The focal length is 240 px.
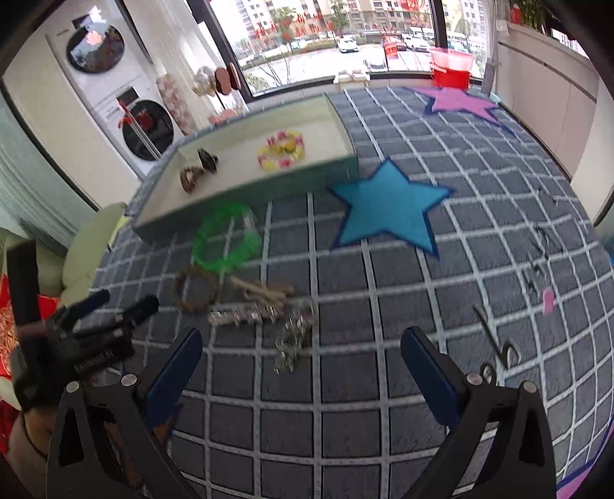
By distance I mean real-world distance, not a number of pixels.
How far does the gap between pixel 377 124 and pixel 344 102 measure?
0.116 meters

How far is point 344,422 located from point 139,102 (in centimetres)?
191.6

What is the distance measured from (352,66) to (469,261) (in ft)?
6.743

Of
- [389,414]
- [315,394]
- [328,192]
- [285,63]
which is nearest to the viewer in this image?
[389,414]

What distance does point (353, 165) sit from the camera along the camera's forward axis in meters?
0.207

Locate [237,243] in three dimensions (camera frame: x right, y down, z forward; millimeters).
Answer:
(-62, -18, 226)

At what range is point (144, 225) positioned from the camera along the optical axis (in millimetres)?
249

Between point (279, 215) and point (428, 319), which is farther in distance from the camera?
point (279, 215)

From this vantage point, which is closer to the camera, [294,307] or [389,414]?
[389,414]

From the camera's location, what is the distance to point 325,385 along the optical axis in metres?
0.138

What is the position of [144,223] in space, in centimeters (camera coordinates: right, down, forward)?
(-19.5, -4.8, 24.6)

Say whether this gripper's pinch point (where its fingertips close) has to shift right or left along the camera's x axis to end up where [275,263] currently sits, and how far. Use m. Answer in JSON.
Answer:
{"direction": "left", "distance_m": 0.023}

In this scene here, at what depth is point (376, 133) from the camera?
26.8 centimetres

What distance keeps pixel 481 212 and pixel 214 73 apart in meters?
1.809

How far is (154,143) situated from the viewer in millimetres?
1290

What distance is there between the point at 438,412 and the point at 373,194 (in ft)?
0.632

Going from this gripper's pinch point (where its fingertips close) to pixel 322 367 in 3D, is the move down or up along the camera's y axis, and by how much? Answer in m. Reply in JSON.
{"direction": "down", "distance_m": 0.033}

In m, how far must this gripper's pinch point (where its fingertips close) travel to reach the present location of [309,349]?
0.035

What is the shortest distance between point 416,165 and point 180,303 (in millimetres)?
280

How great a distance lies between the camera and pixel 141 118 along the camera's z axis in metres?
1.128

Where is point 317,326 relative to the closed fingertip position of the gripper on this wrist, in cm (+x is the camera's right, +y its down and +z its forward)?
(1.1, 0.9, 3.3)

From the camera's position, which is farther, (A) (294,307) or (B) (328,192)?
(B) (328,192)

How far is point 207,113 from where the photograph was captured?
1.574 metres

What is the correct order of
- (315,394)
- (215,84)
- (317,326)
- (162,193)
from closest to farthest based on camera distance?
(315,394) → (317,326) → (162,193) → (215,84)

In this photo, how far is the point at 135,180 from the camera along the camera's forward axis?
929 millimetres

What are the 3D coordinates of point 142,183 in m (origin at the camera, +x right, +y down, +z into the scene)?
(-0.340, -0.169, 0.406)

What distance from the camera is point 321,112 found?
32.3cm
